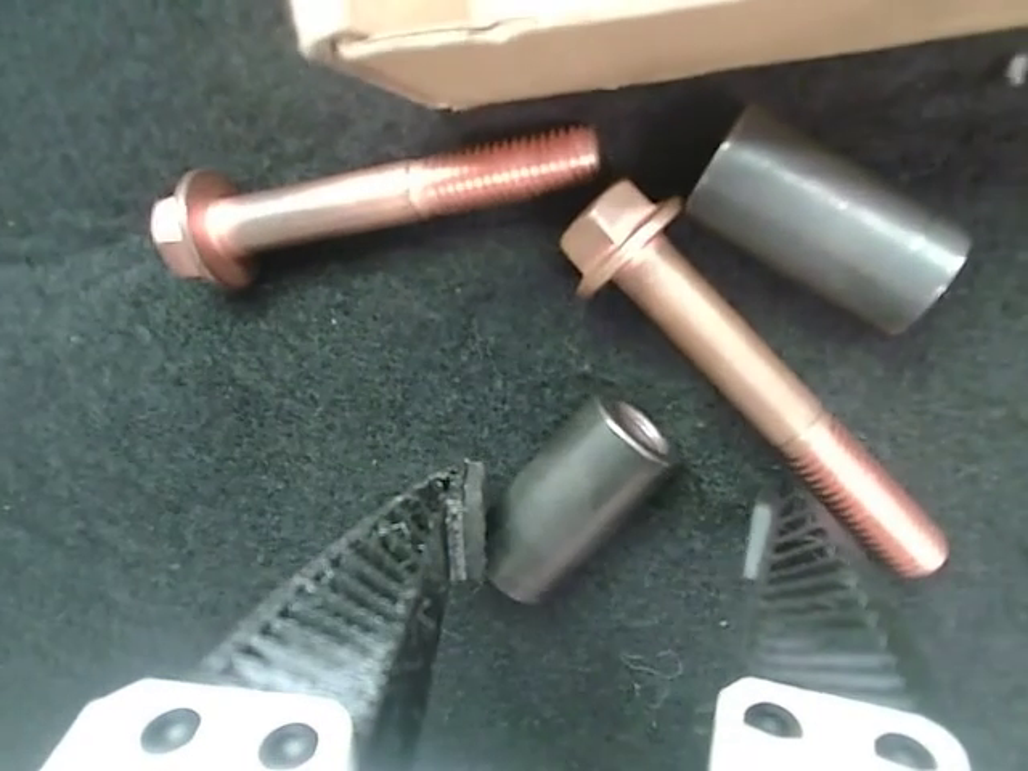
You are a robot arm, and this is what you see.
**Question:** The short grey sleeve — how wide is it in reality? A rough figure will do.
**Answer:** about 0.02 metres

